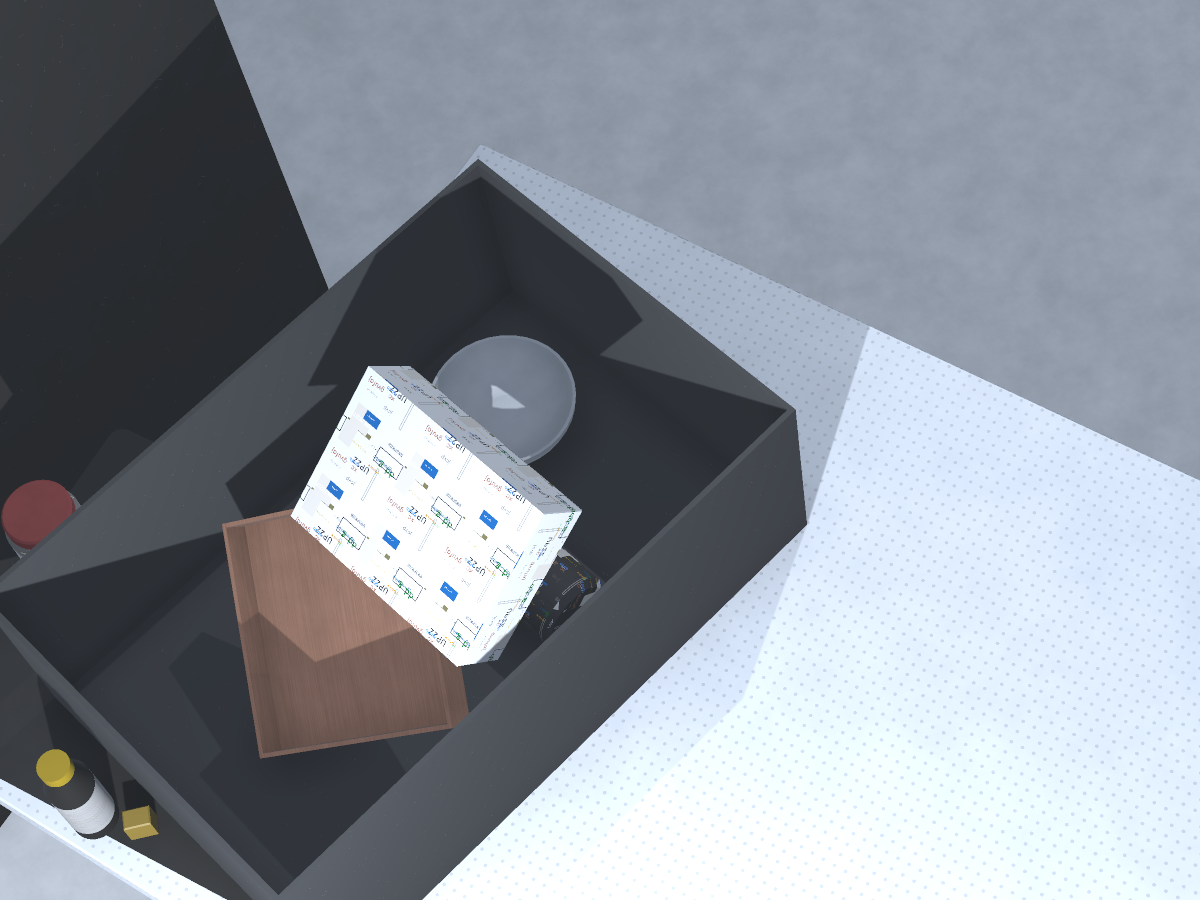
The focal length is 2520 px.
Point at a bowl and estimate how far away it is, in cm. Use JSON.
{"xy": [512, 391], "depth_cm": 244.6}
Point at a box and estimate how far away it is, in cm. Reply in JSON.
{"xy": [434, 514], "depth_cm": 210.3}
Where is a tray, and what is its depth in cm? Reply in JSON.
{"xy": [328, 647], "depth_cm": 226.6}
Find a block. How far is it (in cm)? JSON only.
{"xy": [140, 822], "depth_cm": 225.3}
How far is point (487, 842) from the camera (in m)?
2.24
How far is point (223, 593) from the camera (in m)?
2.38
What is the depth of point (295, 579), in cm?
228.2
